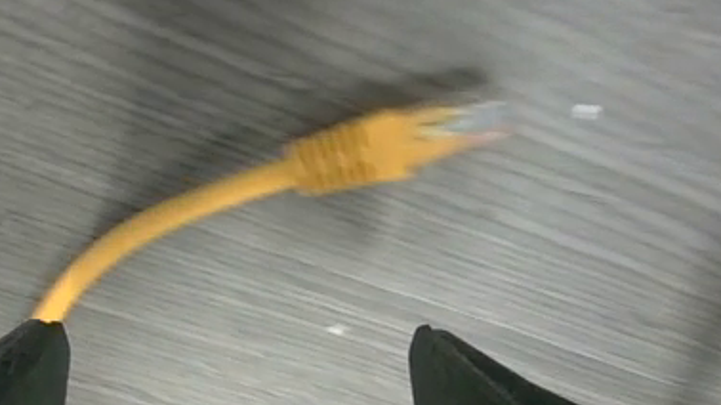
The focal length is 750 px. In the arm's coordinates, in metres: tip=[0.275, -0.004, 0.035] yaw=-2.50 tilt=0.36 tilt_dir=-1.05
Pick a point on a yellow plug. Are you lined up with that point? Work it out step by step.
Yellow plug: at (388, 146)
Going straight down, the gripper lands at: (234, 274)
Offset right in the image ~ 0.030 m
Offset up in the image ~ 0.034 m
Image right, in the arm's axes = (cos(yaw), sin(yaw)) = (cos(-2.50), sin(-2.50)) = (-0.801, -0.598)
Image up, in the arm's axes = (-sin(yaw), cos(yaw)) = (0.598, -0.801)
Move = offset right * image right + offset up * image up = 0.030 * (-0.801, -0.598) + 0.034 * (0.598, -0.801) = (-0.004, -0.045) m
Goal = tip + move = (0.275, -0.004) + (-0.004, -0.045) = (0.271, -0.049) m
Length of the move = sqrt((-0.004)**2 + (-0.045)**2) = 0.045 m
Lined up (within 0.02 m)? 0.045 >= 0.02, so no
